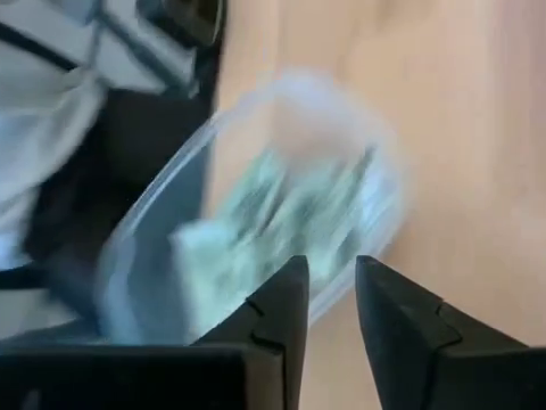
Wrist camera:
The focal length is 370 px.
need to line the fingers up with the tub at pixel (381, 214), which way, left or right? Right.
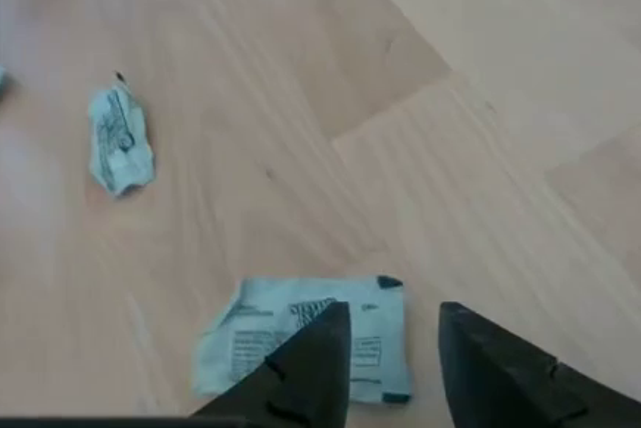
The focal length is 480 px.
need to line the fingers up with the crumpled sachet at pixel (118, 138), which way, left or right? Left.
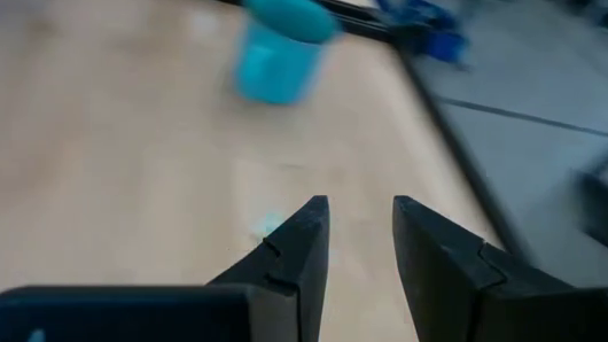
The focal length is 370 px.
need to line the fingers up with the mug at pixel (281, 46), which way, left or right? Left.
